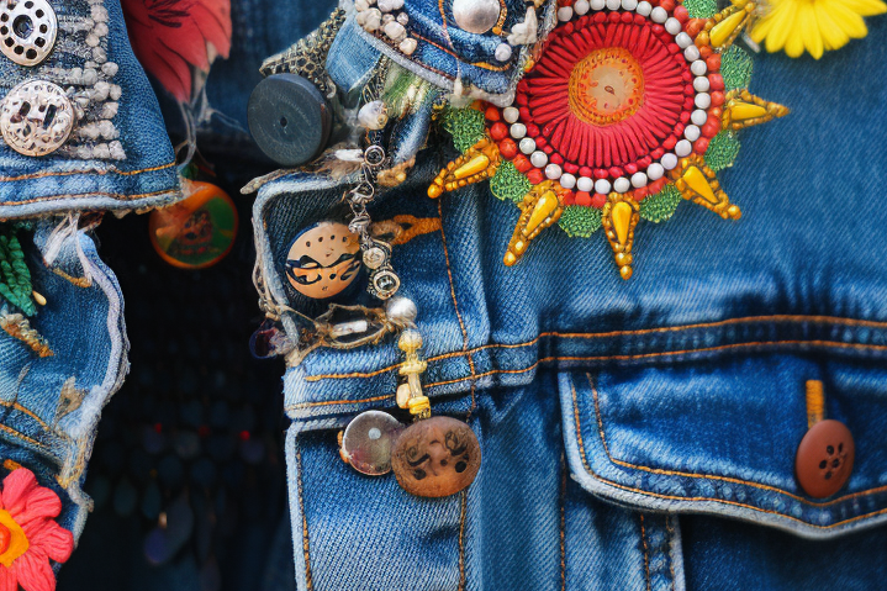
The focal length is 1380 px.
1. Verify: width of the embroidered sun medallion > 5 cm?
yes
